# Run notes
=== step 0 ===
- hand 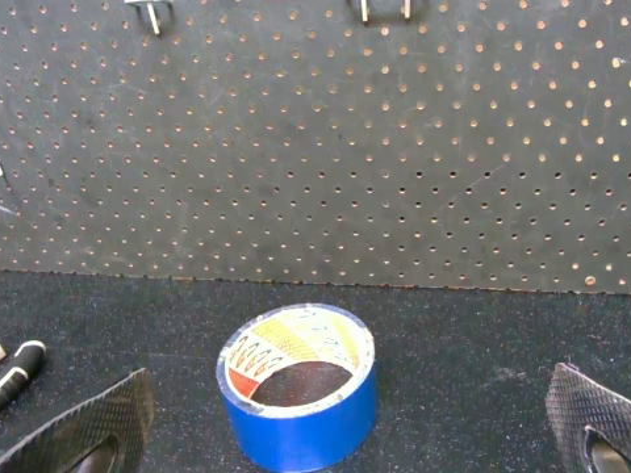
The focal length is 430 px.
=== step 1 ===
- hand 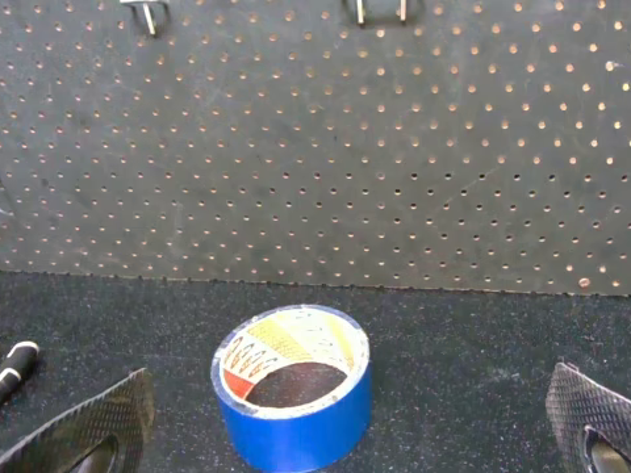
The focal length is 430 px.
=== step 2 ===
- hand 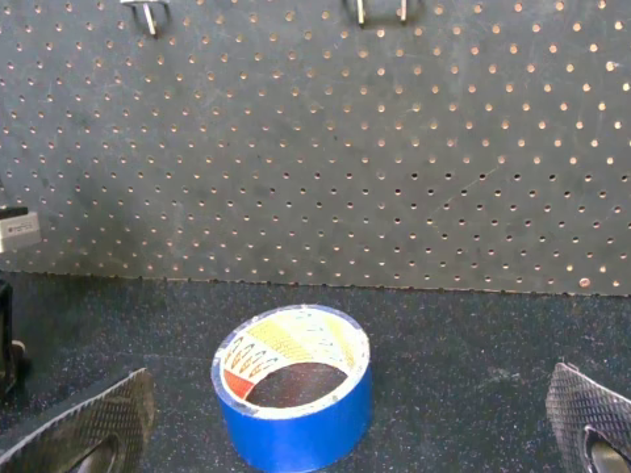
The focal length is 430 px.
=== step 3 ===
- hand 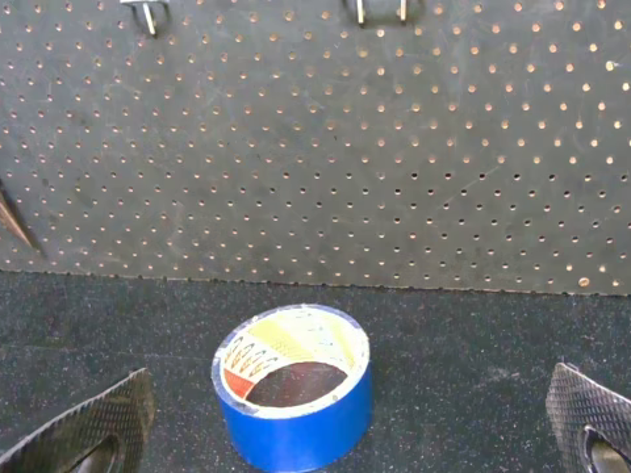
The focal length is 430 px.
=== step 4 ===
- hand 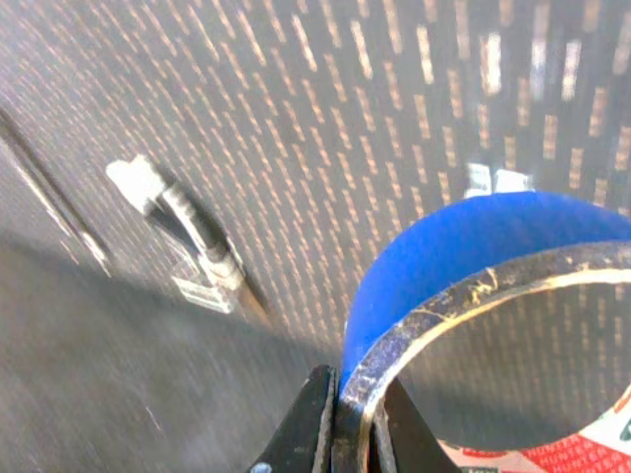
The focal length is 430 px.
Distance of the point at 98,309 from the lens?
403 millimetres
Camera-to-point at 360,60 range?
163 millimetres
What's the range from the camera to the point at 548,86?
141 millimetres
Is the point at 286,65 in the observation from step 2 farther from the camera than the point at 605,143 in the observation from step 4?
yes
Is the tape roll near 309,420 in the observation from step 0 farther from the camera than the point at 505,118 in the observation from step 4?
yes
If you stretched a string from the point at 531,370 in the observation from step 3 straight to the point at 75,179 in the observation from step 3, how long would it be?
406 millimetres
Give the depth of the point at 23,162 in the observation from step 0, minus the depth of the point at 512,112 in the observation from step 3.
108 millimetres
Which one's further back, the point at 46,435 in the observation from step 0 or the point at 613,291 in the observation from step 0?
the point at 613,291 in the observation from step 0
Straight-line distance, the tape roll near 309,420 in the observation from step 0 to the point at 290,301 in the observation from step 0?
157 millimetres
